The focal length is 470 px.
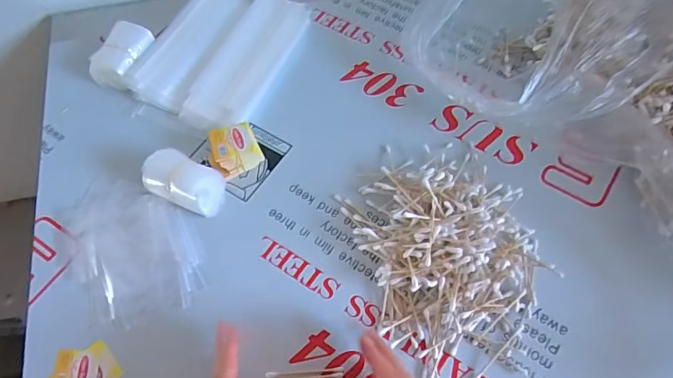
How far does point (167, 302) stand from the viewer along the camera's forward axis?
0.45 meters

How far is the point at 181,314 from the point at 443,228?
10.47 inches

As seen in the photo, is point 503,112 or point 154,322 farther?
point 503,112

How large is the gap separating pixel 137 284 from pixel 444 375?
31.2 centimetres

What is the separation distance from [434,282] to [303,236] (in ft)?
0.46

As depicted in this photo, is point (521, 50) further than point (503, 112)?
Yes

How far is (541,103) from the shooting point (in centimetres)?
49.1

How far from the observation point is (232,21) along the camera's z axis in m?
0.61

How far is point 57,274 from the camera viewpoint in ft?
1.52

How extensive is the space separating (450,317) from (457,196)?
0.412 ft

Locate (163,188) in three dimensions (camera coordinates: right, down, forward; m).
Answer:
(-0.183, 0.000, 0.486)

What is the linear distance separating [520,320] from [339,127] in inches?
11.18

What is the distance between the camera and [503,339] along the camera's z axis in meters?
0.45

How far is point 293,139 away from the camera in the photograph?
551mm

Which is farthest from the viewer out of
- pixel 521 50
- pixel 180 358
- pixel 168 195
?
pixel 521 50

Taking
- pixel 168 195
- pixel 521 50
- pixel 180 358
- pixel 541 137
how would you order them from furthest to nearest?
pixel 521 50 > pixel 541 137 > pixel 168 195 > pixel 180 358

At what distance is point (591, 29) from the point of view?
1.585 ft

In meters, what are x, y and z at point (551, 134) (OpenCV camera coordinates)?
(0.229, -0.057, 0.529)

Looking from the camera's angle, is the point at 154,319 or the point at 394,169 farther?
the point at 394,169

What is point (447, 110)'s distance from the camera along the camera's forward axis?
0.58 m

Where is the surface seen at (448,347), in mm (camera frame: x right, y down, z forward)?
(104, 148, 440)

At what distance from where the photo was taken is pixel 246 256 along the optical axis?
482 millimetres

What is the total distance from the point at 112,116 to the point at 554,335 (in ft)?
1.76
